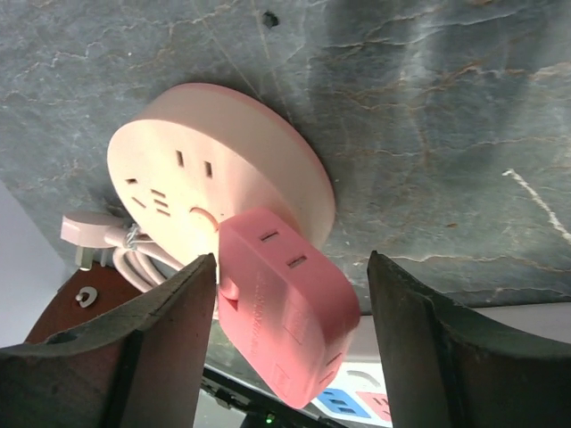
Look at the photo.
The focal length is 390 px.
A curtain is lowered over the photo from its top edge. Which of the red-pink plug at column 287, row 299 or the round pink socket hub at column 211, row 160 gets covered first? the round pink socket hub
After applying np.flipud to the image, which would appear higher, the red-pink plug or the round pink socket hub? the red-pink plug
